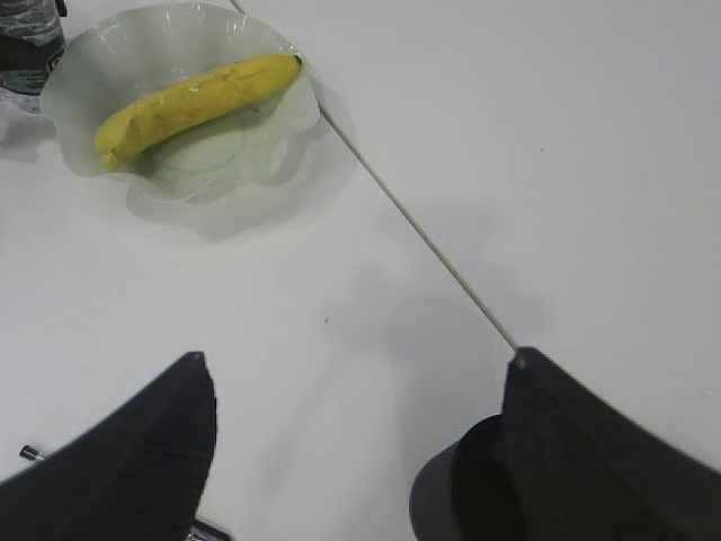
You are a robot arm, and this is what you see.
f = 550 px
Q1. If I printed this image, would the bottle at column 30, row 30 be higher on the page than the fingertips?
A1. yes

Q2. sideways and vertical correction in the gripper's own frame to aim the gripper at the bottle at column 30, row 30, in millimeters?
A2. left: 236 mm; up: 50 mm

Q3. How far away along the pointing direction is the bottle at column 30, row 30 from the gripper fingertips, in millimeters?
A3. 351 mm

